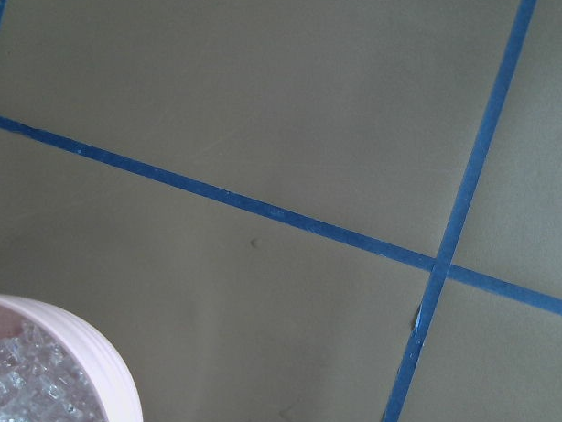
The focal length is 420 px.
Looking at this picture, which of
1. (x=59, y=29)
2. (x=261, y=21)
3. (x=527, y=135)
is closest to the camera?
(x=527, y=135)

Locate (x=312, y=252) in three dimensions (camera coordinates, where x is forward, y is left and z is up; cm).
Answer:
(30.8, -2.3, -3.0)

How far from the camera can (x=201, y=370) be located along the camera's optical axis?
313 millimetres

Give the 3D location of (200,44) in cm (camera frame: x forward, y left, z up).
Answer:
(32.9, 6.2, 13.0)

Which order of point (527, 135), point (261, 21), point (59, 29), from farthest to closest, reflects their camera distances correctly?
point (59, 29)
point (261, 21)
point (527, 135)

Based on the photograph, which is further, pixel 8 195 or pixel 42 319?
pixel 8 195

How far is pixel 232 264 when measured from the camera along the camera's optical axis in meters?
0.315

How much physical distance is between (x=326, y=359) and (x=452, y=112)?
197 millimetres

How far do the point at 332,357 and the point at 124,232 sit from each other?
0.183 m

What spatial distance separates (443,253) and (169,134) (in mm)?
221

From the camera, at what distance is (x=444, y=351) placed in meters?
0.292

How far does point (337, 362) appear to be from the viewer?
0.986 feet

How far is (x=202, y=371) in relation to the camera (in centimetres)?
31.3

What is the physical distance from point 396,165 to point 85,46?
0.868 feet

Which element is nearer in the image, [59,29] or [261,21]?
[261,21]

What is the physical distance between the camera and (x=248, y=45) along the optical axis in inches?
12.74

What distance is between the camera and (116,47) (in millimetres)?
338

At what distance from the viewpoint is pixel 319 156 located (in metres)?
0.311

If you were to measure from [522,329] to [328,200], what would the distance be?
6.17 inches

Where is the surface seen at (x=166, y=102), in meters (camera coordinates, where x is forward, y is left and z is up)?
(0.330, 0.090, 0.085)

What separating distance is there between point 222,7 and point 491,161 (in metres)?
0.230

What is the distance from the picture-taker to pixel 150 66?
0.333 meters

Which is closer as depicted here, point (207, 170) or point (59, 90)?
point (207, 170)
